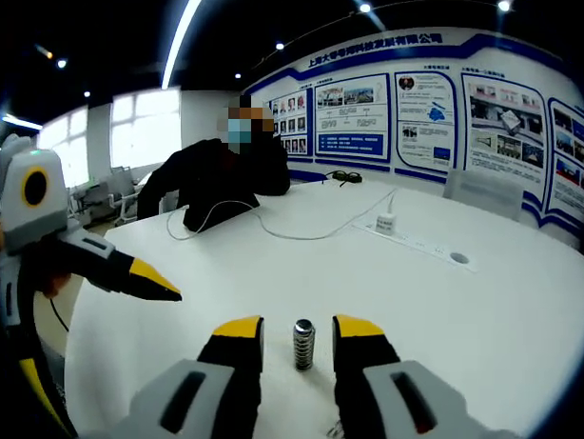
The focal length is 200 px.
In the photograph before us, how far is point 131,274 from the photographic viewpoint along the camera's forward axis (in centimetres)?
11.1

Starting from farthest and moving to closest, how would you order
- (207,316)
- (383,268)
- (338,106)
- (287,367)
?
(338,106) → (383,268) → (207,316) → (287,367)

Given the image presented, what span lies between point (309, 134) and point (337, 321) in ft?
10.023

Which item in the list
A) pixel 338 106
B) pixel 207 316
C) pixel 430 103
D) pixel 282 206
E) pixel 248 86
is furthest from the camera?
pixel 248 86

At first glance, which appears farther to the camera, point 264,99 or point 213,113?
point 213,113

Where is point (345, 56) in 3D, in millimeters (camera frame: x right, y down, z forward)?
(678, -2146, 1913)

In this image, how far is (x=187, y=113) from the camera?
3622 mm

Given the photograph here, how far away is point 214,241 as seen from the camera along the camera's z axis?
0.377 meters

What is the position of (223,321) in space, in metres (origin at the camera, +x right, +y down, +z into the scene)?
(-0.076, 0.110, 0.188)

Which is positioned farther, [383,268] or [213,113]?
[213,113]

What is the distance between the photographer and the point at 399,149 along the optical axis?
72.28 inches

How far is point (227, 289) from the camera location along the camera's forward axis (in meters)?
0.241

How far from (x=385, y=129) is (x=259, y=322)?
7.687 ft

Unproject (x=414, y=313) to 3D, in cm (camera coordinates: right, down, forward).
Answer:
(13.9, 10.8, 18.0)

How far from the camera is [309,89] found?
8.398 feet

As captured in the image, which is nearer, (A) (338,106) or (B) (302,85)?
(A) (338,106)

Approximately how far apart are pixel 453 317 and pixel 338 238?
0.253m

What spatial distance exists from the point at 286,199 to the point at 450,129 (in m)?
1.839

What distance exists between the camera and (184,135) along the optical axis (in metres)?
3.758

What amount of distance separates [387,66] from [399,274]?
7.934 ft

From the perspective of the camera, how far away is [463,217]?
1.556 feet

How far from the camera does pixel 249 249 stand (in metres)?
0.345

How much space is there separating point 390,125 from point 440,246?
79.56 inches
